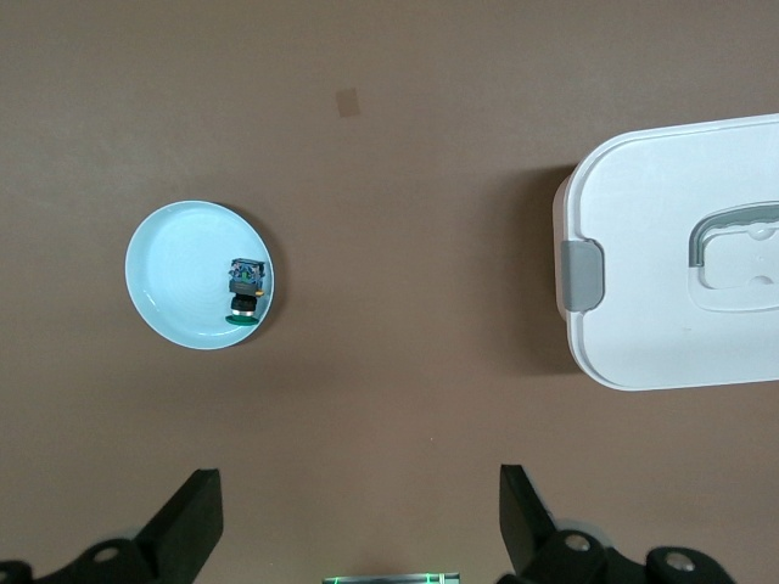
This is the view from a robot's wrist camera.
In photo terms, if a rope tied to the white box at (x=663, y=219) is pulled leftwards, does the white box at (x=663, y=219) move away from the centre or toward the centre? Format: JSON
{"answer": "toward the centre"}
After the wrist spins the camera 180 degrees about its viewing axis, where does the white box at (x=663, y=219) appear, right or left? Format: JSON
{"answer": "left"}
